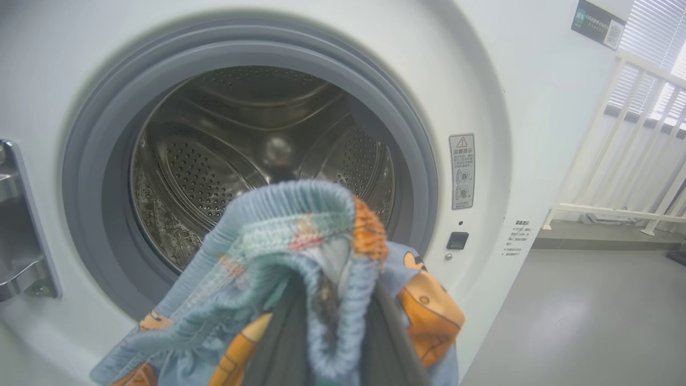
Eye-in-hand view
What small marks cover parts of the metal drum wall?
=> Holes
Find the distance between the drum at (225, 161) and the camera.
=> The distance between the lens and the drum at (225, 161) is 54.9 cm.
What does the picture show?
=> A gripper holds a blue and orange patterned garment in front of the open door of a white front-loading washing machine.
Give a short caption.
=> Laundry held at the opening of a washing machine.
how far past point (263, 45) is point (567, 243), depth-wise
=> The front-to-back separation from point (263, 45) back to point (567, 243) is 118.8 cm.
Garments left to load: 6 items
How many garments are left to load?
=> There are 6 items left to load.
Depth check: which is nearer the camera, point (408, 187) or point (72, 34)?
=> Between point (408, 187) and point (72, 34), the one that comes first in depth is point (72, 34).
